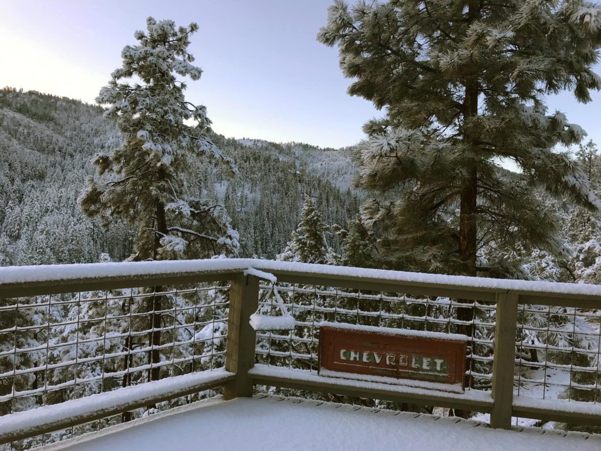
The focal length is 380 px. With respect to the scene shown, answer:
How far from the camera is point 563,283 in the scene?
2.41m

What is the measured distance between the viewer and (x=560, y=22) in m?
6.10

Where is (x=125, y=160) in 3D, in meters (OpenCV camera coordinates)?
(-4.55, -1.71, 9.92)

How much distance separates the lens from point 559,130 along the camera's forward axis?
7.18 metres

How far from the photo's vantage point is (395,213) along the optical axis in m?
7.33

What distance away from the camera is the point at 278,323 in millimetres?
2453

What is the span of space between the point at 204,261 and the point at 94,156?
8.58m

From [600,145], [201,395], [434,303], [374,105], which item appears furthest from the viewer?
[600,145]

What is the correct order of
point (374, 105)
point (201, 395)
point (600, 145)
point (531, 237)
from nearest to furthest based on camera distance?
point (531, 237) < point (374, 105) < point (201, 395) < point (600, 145)

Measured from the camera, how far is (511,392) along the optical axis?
2551 mm

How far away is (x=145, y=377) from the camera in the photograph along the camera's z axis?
9.81m

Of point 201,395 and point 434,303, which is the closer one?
point 434,303

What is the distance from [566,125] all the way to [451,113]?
2.28m

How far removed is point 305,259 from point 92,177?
8.97 m

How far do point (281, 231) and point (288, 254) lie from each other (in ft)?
137

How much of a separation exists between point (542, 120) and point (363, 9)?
3.89 metres

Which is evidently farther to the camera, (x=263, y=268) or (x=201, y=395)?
(x=201, y=395)

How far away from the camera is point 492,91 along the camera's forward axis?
22.1 ft

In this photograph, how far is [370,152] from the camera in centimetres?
595

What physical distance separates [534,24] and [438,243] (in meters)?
3.87

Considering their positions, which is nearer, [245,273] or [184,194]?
[245,273]

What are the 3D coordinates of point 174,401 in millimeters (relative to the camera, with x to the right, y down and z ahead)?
(-3175, 4427, 9555)

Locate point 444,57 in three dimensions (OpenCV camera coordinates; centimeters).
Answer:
(226, -263, 597)
